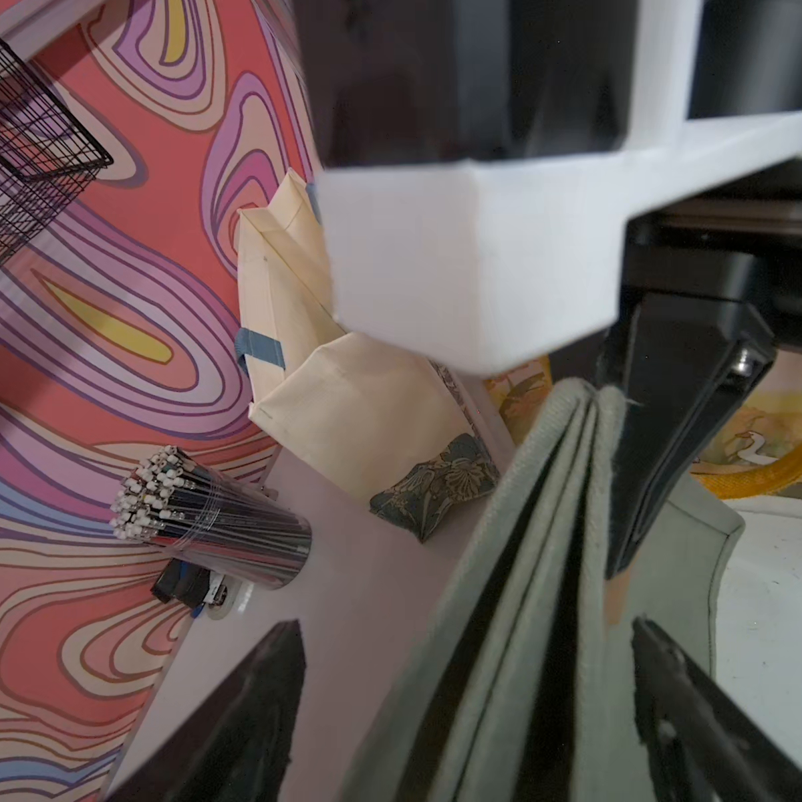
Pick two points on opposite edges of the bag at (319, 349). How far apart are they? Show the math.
Actual size ≈ 32.3 cm
Edge pixels: (238, 257), (456, 504)
Size in pixels = √((456 - 238)² + (504 - 257)²) = 329 px
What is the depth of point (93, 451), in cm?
49.5
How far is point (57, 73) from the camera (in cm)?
45.5
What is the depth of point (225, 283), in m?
0.61
